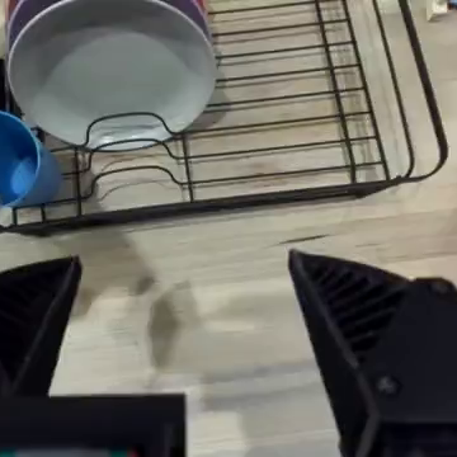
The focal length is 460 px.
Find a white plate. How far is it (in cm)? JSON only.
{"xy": [112, 57], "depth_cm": 39.8}
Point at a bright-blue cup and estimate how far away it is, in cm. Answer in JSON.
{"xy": [13, 169], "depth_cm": 44.0}
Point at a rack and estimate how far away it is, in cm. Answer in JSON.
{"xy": [297, 137], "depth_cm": 47.7}
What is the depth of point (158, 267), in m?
0.45
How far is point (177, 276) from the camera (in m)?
0.45
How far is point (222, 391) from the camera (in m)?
0.42
